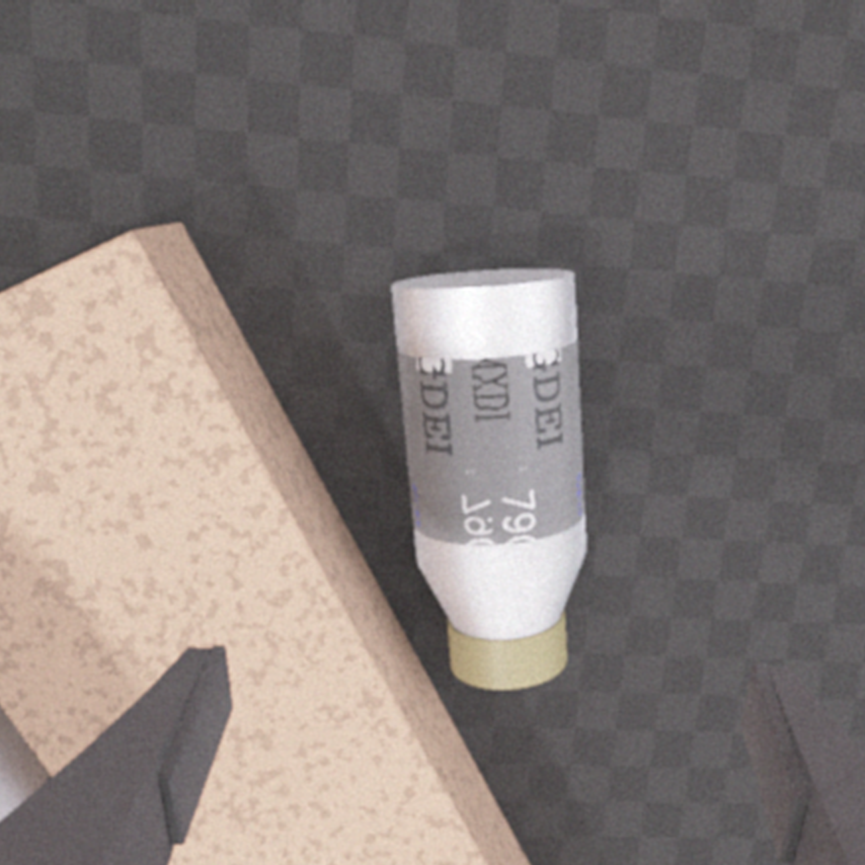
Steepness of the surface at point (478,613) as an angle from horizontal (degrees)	35°
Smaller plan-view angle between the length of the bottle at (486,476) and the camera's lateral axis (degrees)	85°
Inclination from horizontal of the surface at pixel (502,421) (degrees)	2°
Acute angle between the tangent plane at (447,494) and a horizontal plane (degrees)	38°
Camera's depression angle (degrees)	76°
